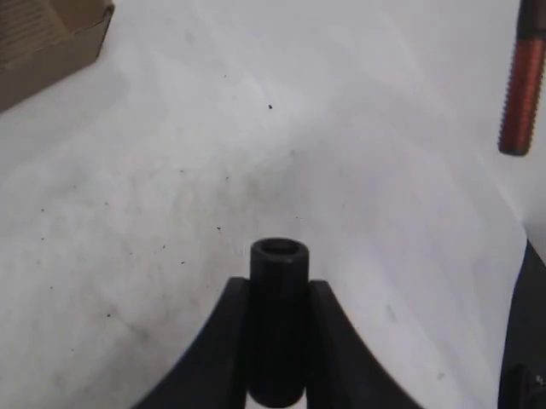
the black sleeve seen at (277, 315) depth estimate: 0.104 meters
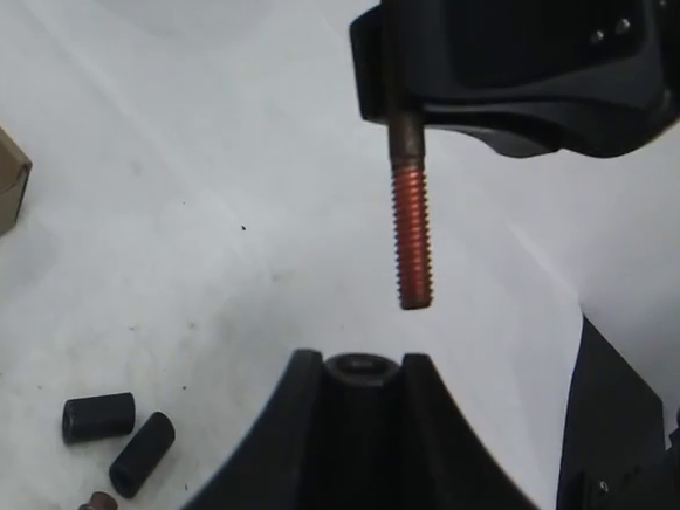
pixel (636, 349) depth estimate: 0.576 meters
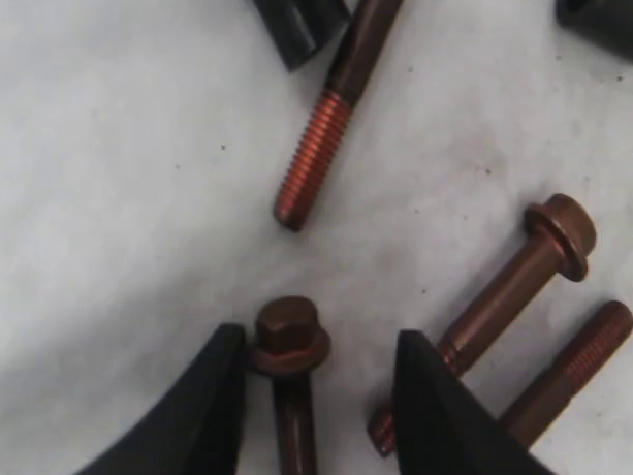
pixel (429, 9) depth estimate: 0.113 meters
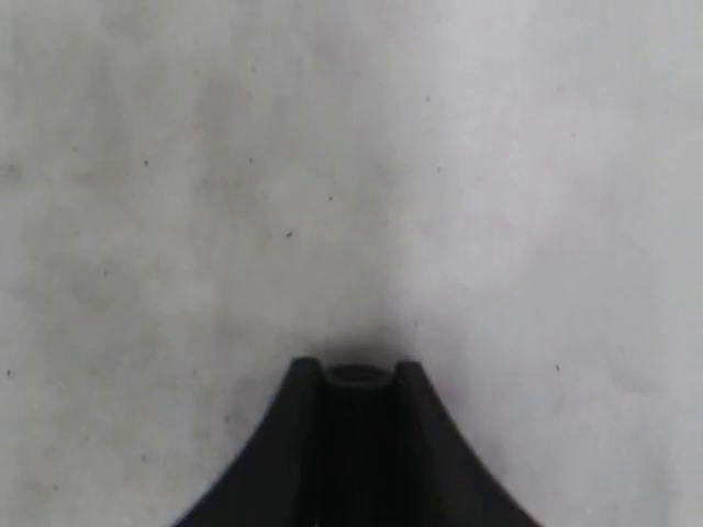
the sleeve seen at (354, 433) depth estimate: 0.109 meters
